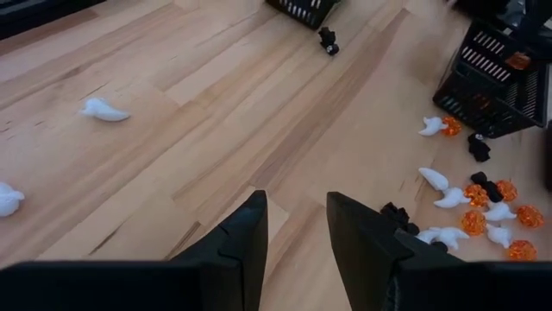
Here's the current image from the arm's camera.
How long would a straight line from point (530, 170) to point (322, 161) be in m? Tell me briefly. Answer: Looks like 0.270 m.
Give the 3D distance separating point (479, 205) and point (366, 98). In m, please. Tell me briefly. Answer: 0.161 m
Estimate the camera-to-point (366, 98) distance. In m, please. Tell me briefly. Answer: Somewhere near 0.325 m.
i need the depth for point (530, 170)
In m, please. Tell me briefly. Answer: Estimated at 0.333 m.
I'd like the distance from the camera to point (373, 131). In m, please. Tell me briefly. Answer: Point (373, 131) sits about 0.301 m away.
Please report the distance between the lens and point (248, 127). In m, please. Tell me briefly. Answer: About 0.265 m.
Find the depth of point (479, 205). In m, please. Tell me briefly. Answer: I'd say 0.279 m.
